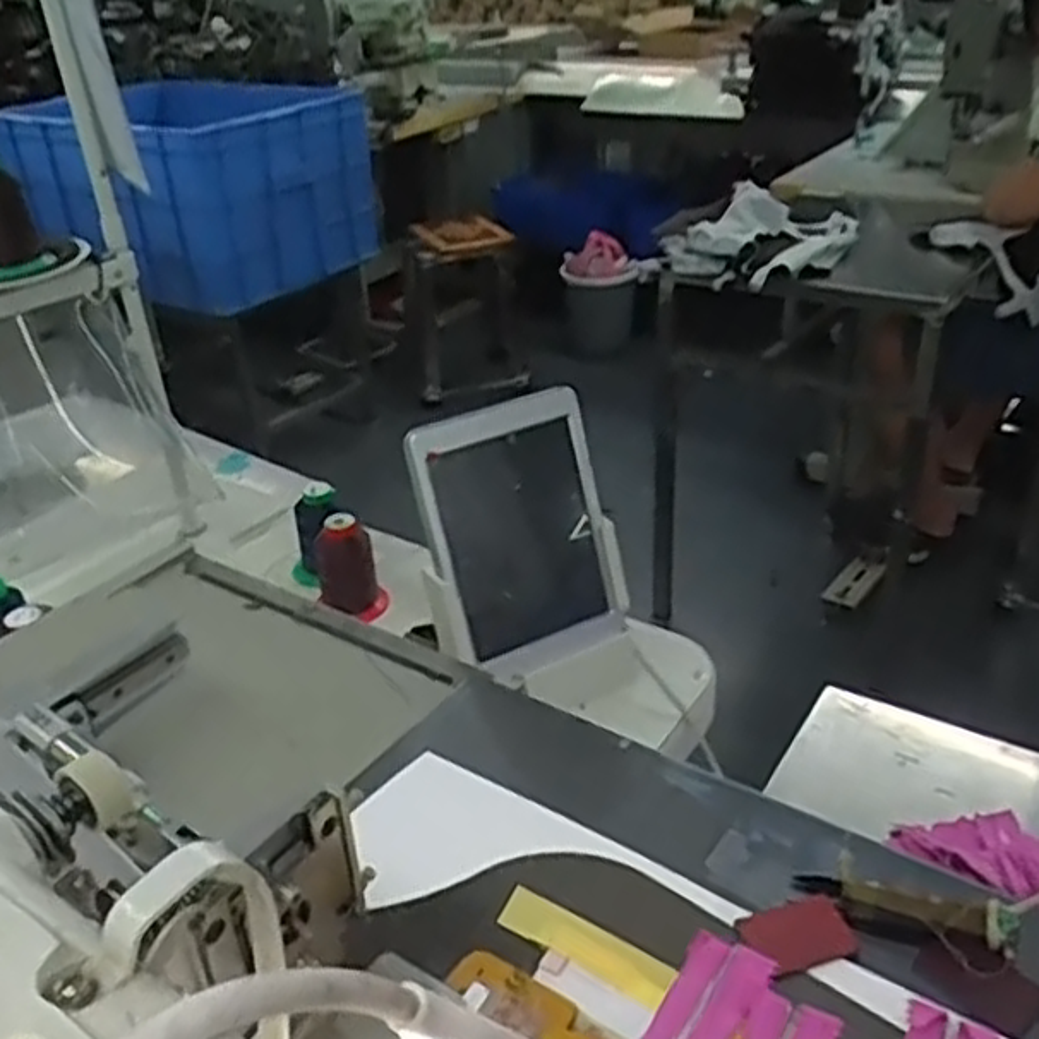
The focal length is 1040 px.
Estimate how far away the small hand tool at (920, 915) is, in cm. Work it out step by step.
Edges: (793, 881), (1019, 933)
Actual size across the line of sight ≈ 11.6 cm
Size in the image = sqrt((1019 - 793)^2 + (933 - 881)^2) = 232 px
Depth = focal length * actual size / size in the image = 1040 * 11.6 / 232 = 52.0 cm
